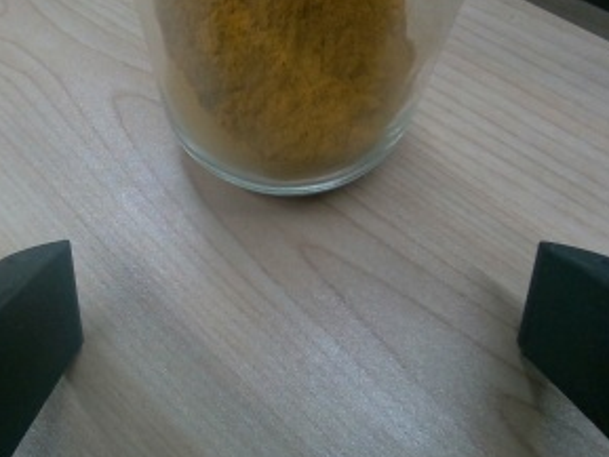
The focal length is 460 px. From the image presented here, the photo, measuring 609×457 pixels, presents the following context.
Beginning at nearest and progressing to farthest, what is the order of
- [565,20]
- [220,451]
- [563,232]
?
[220,451]
[563,232]
[565,20]

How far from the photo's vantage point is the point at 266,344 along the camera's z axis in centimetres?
7.4

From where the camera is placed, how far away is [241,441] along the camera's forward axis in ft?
0.22

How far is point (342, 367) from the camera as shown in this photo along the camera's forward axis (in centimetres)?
7.4

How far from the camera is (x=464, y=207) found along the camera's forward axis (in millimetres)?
90

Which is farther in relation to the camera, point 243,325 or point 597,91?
point 597,91

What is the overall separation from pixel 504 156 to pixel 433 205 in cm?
2.0

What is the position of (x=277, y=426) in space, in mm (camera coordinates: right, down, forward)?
(-4, 30, 69)

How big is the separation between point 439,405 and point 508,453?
0.01 m

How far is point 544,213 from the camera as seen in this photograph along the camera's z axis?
0.298 ft

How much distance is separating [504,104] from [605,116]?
0.02m

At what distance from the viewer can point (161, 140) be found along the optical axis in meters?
0.09

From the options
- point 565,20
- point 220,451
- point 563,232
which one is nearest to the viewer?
point 220,451

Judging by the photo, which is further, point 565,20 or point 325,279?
point 565,20

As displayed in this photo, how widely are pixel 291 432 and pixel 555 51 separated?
0.10 m

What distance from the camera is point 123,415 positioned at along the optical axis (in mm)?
67

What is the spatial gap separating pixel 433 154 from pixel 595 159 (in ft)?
0.11

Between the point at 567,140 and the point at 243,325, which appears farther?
the point at 567,140

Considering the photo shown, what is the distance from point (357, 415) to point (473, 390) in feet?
0.06

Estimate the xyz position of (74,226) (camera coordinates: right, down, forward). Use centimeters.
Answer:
(-4.3, 0.0, 8.1)

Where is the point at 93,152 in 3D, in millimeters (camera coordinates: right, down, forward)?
(-43, -15, 89)

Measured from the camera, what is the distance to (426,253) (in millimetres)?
85

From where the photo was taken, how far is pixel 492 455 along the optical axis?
7.0 centimetres
